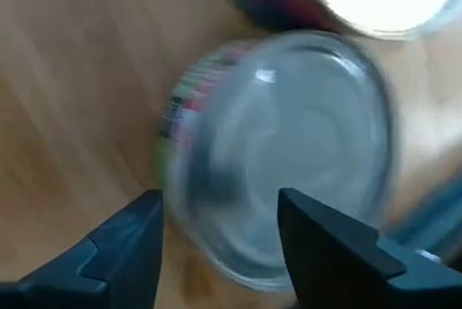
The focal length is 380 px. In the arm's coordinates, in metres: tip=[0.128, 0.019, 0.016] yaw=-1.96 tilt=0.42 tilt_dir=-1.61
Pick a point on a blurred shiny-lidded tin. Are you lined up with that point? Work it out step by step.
Blurred shiny-lidded tin: at (277, 151)
Where the gripper would land: (221, 198)
Offset right in the picture ~ 0.019 m
Offset up in the picture ~ 0.013 m
Picture right, in the arm's axes = (cos(yaw), sin(yaw)) = (cos(-1.96), sin(-1.96)) = (-0.379, -0.925)
Picture up, in the arm's axes = (-sin(yaw), cos(yaw)) = (0.925, -0.379)
Move = offset right * picture right + offset up * picture up = 0.019 * (-0.379, -0.925) + 0.013 * (0.925, -0.379) = (0.005, -0.023) m
Target = tip + move = (0.128, 0.019) + (0.005, -0.023) = (0.133, -0.004) m
Length of the move = sqrt(0.005**2 + (-0.023)**2) = 0.024 m
Lined up (within 0.02 m)? 0.024 >= 0.02, so no
